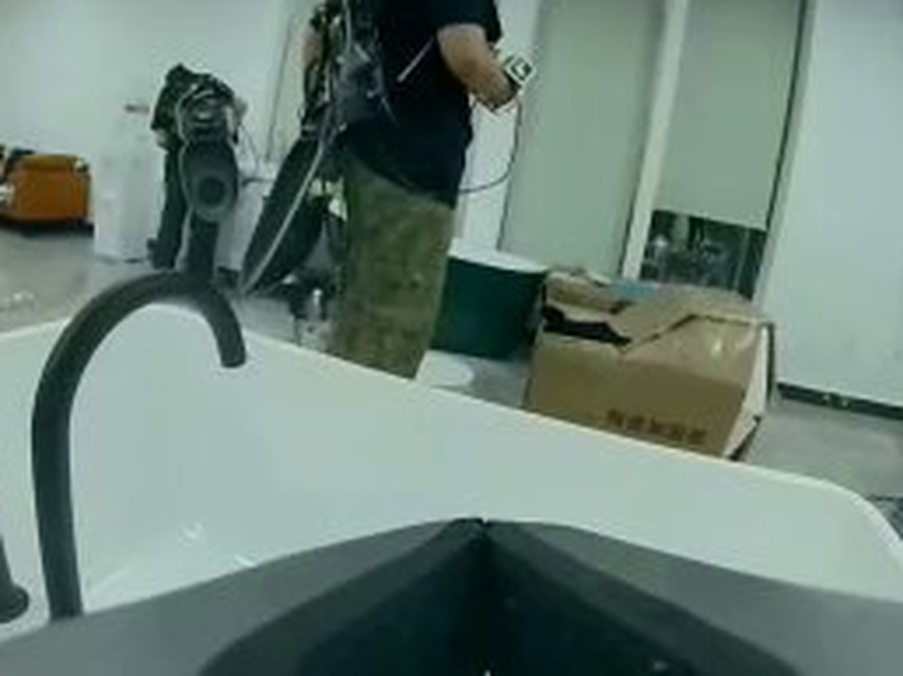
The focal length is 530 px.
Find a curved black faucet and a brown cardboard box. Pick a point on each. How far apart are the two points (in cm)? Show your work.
Curved black faucet: pixel (54, 453), depth ~ 25.7 cm
Brown cardboard box: pixel (649, 366), depth ~ 174.0 cm
Offset across the image ~ 85.3 cm
Depth offset = 174.0 - 25.7 = 148.3 cm
Straight-line distance = sqrt(offset across the image**2 + depth offset**2) = sqrt(85.3**2 + 148.3**2) = 171.1 cm
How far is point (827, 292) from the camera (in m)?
2.958
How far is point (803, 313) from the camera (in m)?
3.009
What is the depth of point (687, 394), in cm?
170.9
